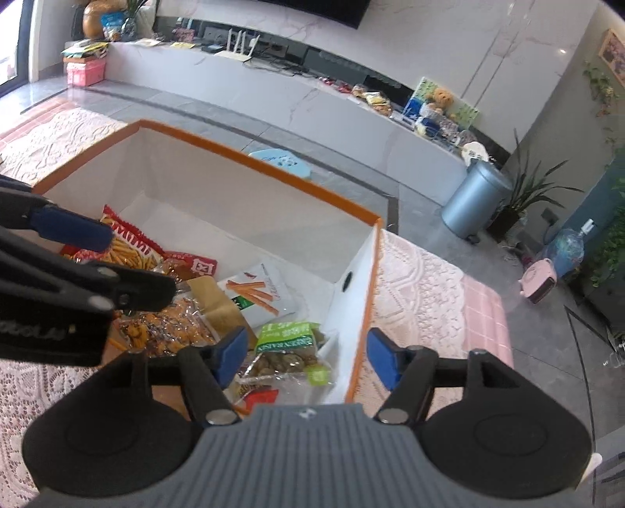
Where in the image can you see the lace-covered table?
(422, 281)

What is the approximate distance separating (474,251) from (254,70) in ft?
5.09

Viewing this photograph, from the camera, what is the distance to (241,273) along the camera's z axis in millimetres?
314

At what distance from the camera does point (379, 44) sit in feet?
4.16

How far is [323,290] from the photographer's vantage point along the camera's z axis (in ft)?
1.14

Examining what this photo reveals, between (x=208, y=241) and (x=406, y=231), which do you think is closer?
(x=208, y=241)

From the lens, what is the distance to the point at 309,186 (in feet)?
0.91

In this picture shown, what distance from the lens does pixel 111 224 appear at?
0.740 feet

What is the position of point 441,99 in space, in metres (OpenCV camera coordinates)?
(0.751, -0.925, 1.343)

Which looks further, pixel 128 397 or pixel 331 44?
pixel 331 44

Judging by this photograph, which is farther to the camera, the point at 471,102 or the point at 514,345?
the point at 471,102

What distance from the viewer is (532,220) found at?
1.71m

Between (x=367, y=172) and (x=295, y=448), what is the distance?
1.61 m

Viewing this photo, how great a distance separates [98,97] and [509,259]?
9.227 ft

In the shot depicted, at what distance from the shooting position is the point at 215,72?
4.439ft

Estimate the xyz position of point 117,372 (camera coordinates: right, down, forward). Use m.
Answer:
(-0.056, 0.032, 0.068)

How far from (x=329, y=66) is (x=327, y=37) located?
0.638ft

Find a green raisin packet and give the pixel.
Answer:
(289, 344)

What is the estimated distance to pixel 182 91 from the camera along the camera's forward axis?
146.5 cm
